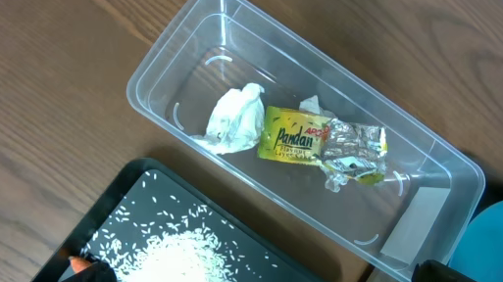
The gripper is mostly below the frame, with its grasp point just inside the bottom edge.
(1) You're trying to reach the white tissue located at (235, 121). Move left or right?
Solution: Left.
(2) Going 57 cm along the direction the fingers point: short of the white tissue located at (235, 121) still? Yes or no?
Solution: No.
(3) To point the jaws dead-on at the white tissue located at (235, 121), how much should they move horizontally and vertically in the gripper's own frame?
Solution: 2.8 cm left and 3.1 cm down.
